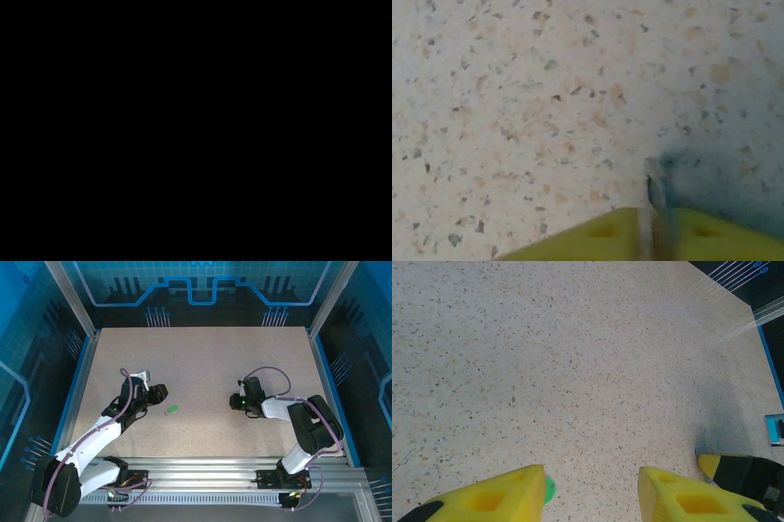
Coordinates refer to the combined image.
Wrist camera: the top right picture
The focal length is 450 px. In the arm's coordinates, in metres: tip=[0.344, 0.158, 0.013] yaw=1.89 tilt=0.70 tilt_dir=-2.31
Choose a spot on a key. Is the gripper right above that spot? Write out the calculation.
Key: pixel (654, 188)
Going straight down, the gripper lands at: (656, 231)
Gap right in the image: about 0.000 m
Gap up in the image: about 0.009 m
Image right, in the arm's axes = (cos(yaw), sin(yaw)) = (cos(1.89), sin(1.89)) = (-0.314, 0.949)
Image up, in the arm's axes = (-sin(yaw), cos(yaw)) = (-0.949, -0.314)
Move = gap right * image right + gap up * image up = 0.000 * (-0.314, 0.949) + 0.009 * (-0.949, -0.314) = (-0.009, -0.003) m
Target = tip + move = (0.344, 0.158) + (-0.009, -0.003) = (0.335, 0.155) m
Length of the move = sqrt((-0.009)^2 + (-0.003)^2) = 0.009 m
Lined up (within 0.02 m)? 0.009 < 0.02, so yes
